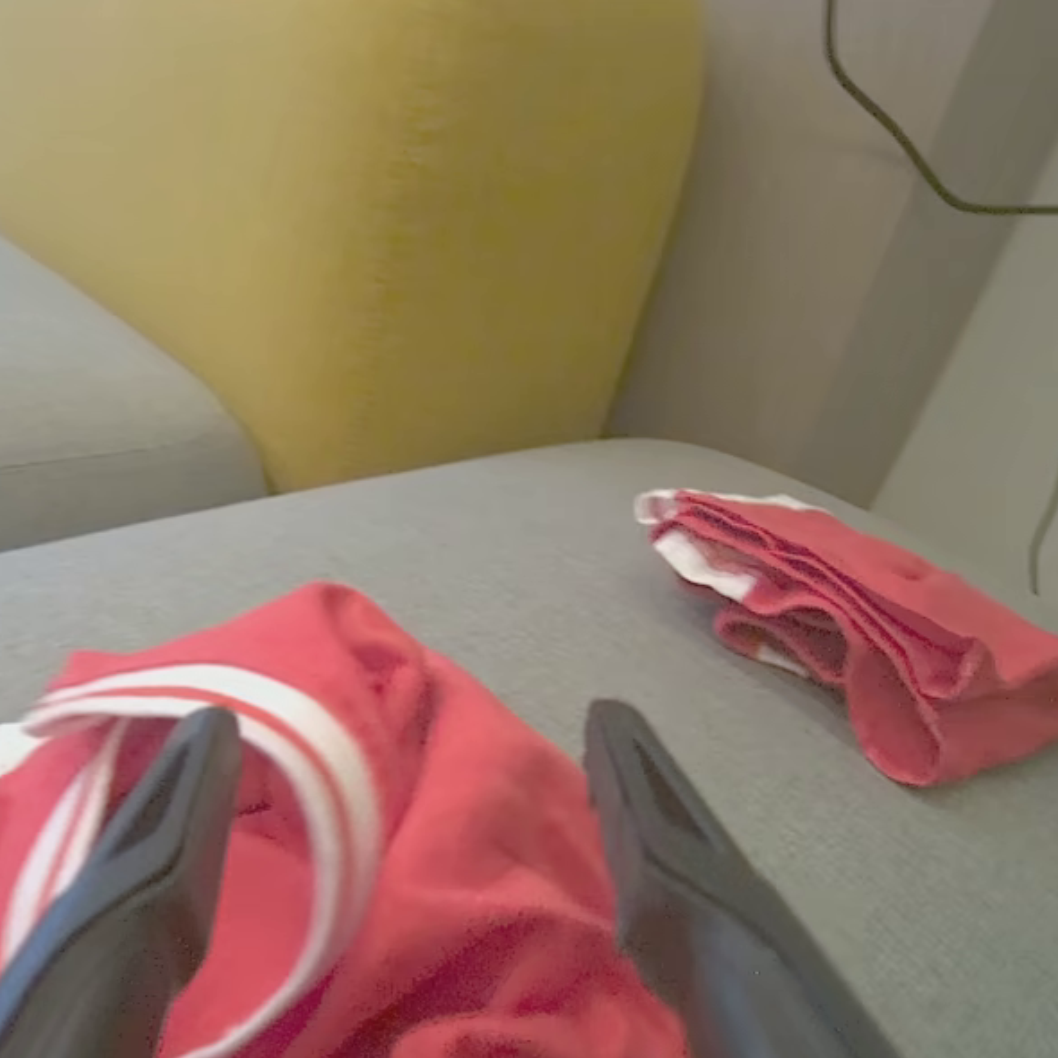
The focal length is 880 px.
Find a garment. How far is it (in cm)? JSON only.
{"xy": [965, 685], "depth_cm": 28.7}
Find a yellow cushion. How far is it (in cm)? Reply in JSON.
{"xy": [336, 165], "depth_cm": 52.5}
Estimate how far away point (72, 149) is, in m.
0.758
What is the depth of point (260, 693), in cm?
12.8
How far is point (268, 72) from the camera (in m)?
0.547
